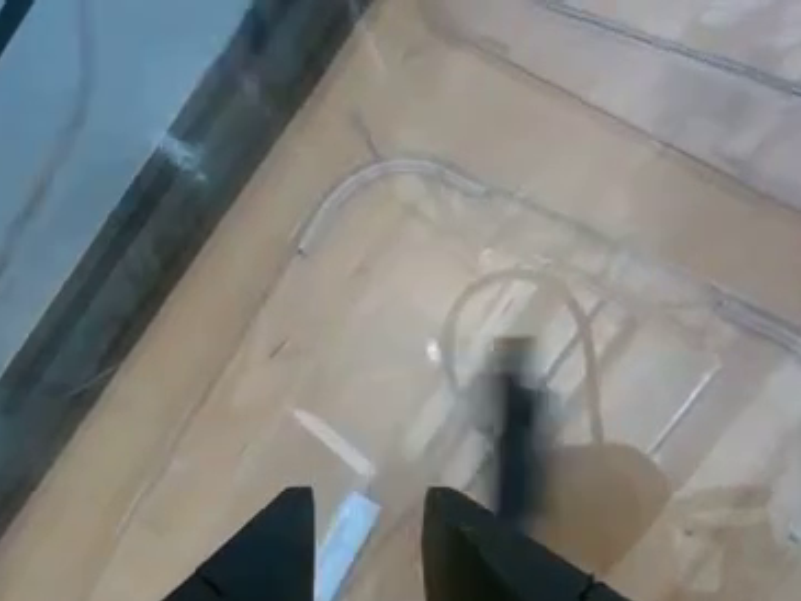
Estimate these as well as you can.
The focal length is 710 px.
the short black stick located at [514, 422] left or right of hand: Right
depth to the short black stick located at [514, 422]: 181 millimetres
